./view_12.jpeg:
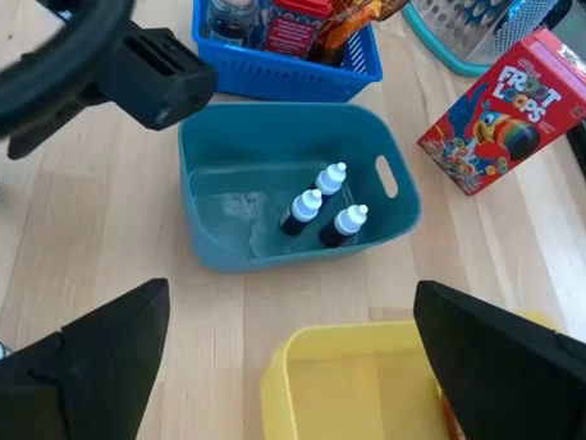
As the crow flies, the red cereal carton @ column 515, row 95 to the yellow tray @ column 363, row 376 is 23.7 cm.
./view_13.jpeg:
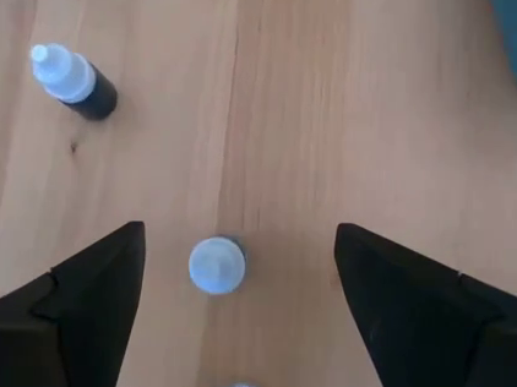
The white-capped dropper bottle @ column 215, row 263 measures 1.8 cm across.
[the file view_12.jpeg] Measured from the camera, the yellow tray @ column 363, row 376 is 27.7 cm away.
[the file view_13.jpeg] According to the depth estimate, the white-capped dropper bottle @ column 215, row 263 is 11.8 cm from the camera.
